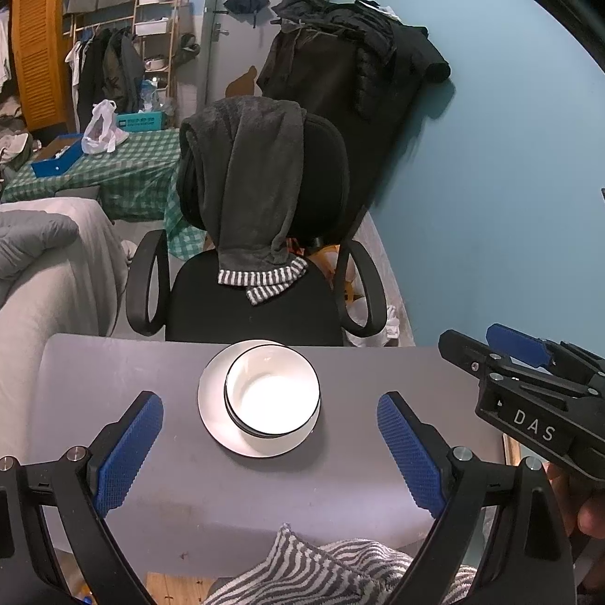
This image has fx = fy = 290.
Question: Give the pixel coordinates of an office chair.
Answer: (x=257, y=303)

Question: How far off is the grey table at pixel (x=94, y=373) from whoever took this picture?
Answer: Approximately 401 mm

Question: The black-rimmed bowl: how wide?
Answer: Approximately 112 mm

Question: The white plate — depth?
Answer: Approximately 376 mm

